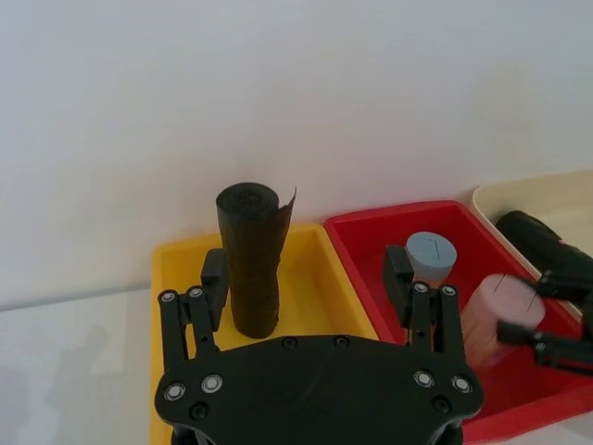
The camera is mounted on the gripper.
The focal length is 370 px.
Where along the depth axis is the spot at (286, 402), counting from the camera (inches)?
~3.9 in

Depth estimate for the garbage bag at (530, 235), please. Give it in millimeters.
~464 mm

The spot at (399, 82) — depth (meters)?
~0.344 m

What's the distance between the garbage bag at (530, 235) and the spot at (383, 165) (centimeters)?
~22.7 cm

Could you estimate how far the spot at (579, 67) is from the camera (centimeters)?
~38.4 cm

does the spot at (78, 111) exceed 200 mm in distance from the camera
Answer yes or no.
Yes

